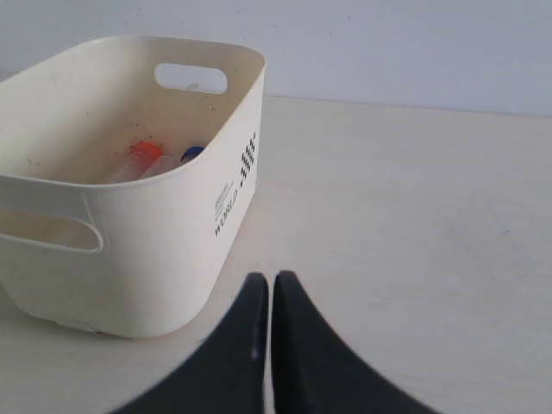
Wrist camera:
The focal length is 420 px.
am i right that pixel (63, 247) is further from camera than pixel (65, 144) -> no
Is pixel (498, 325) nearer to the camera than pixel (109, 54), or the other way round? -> Going with pixel (498, 325).
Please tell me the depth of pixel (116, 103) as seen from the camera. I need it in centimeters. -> 45.3 centimeters or so.
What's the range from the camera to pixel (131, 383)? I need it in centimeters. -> It's about 28.0 centimeters away.
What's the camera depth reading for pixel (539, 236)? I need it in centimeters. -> I'd say 40.6 centimeters.
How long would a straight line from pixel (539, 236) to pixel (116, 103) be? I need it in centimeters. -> 44.3 centimeters or so.
